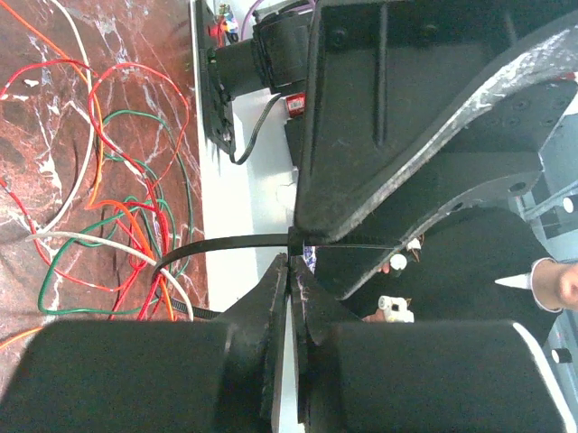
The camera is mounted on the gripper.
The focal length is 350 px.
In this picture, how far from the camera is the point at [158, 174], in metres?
0.304
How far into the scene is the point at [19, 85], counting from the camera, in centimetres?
19.1
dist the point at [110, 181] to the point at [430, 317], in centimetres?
72.0
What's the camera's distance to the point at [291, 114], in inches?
34.2
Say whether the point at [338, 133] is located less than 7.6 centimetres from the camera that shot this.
No
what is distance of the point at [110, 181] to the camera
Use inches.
9.6
